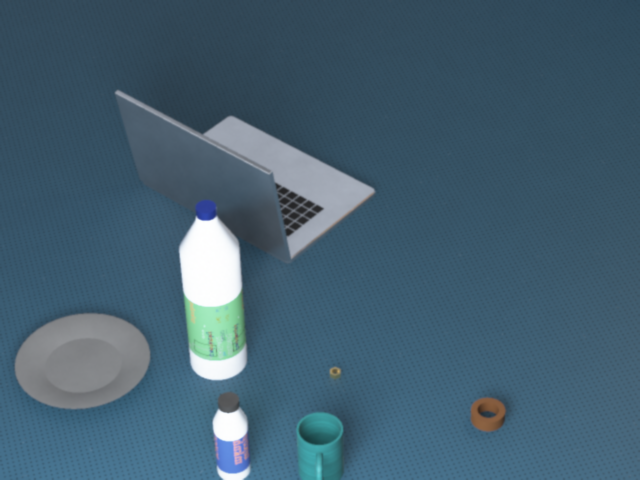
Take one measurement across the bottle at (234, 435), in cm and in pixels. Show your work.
Physical size ≈ 4.7 cm
Edge pixels: (214, 437), (247, 434)
Size in pixels = √((247 - 214)² + (437 - 434)²) = 33 px
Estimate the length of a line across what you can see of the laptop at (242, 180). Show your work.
Physical size ≈ 39.7 cm
Edge pixels: (122, 119), (333, 227)
Size in pixels = √((333 - 122)² + (227 - 119)²) = 237 px
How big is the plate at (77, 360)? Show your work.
Physical size ≈ 20.7 cm
Edge pixels: (15, 368), (149, 353)
Size in pixels = √((149 - 15)² + (368 - 353)²) = 135 px
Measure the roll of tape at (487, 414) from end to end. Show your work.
Physical size ≈ 4.9 cm
Edge pixels: (471, 414), (504, 414)
Size in pixels = 504 - 471 = 33 px
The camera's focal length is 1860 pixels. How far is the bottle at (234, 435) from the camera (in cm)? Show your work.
Distance = focal length · physical size / size in pixels = 1860 · 4.7 / 33 = 264.9 cm
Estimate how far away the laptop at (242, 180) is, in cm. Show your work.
Distance = focal length · physical size / size in pixels = 1860 · 39.7 / 237 = 311.6 cm
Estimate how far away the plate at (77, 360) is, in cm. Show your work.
Distance = focal length · physical size / size in pixels = 1860 · 20.7 / 135 = 285.2 cm
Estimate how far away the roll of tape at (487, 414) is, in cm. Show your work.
Distance = focal length · physical size / size in pixels = 1860 · 4.9 / 33 = 276.2 cm
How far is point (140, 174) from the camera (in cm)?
320.2
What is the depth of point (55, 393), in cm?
283.3
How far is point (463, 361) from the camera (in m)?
2.88
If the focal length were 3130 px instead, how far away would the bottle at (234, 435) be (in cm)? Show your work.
Distance = focal length · physical size / size in pixels = 3130 · 4.7 / 33 = 445.8 cm
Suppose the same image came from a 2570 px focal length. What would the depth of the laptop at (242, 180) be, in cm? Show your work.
Distance = focal length · physical size / size in pixels = 2570 · 39.7 / 237 = 430.5 cm
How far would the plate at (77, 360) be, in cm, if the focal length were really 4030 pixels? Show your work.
Distance = focal length · physical size / size in pixels = 4030 · 20.7 / 135 = 617.9 cm
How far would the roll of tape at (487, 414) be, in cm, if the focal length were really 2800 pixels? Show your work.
Distance = focal length · physical size / size in pixels = 2800 · 4.9 / 33 = 415.8 cm
